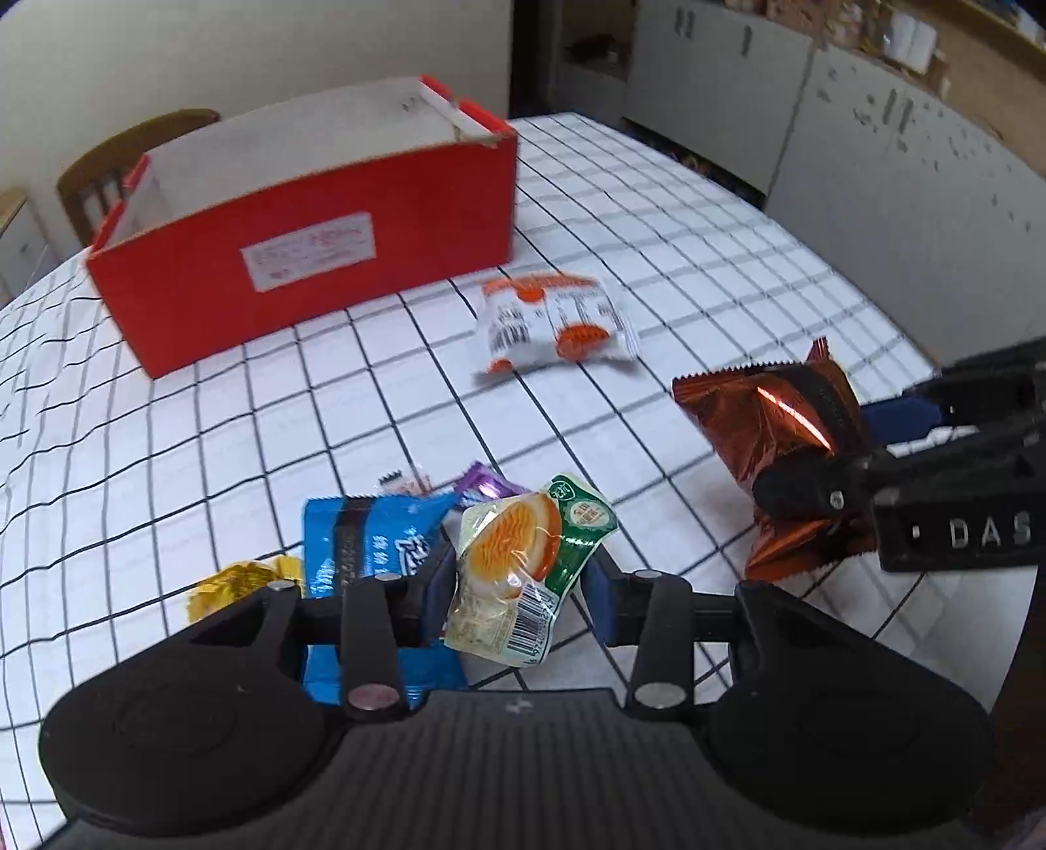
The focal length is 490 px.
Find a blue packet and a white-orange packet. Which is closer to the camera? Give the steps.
Blue packet: at (367, 543), depth ≈ 18.6 cm
White-orange packet: at (556, 323), depth ≈ 27.4 cm
Compare the depths: 18.6 < 27.4
Answer: blue packet
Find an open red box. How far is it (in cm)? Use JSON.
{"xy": [314, 255], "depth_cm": 26.8}
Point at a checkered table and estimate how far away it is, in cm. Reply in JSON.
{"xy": [195, 425], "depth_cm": 25.2}
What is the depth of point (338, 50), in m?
0.82
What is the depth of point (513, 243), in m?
0.37
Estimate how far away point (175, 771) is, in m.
0.04
